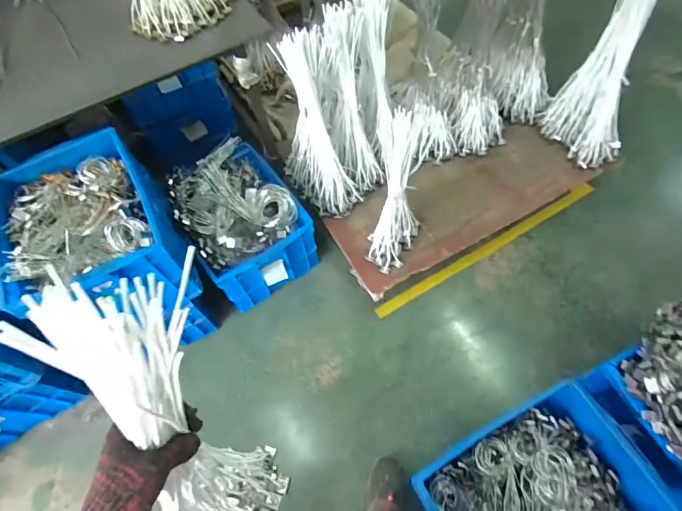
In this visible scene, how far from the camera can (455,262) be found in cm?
158.8

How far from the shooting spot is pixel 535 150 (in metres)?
1.555

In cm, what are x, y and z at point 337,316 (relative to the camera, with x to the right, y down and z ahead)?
(-1.6, 24.9, 156.7)

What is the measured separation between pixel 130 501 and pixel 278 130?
153.7cm

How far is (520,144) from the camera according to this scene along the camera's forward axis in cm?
157.2

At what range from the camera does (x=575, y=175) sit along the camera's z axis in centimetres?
149.2

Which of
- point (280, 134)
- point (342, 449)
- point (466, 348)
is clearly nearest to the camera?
point (342, 449)

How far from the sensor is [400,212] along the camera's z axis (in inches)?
53.42

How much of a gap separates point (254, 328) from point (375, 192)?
0.726 m

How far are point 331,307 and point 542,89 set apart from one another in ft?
4.022

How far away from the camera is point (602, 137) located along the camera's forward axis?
145.3 cm

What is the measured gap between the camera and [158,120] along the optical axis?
4.953ft

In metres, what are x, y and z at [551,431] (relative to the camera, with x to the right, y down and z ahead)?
(0.639, 0.535, 1.172)

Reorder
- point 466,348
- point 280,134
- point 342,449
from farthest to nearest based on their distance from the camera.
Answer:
point 280,134
point 466,348
point 342,449

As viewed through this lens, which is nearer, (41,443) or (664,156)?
(41,443)

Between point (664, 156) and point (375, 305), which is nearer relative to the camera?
point (375, 305)

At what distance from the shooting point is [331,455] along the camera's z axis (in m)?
1.345

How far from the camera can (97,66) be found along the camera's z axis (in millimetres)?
1172

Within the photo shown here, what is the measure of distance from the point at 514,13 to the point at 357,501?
177.1cm

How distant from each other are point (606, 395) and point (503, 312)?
1.499 feet

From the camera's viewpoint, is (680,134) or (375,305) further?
(680,134)

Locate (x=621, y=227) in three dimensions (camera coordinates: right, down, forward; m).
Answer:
(1.229, -0.124, 1.689)

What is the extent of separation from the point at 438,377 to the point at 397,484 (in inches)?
15.74
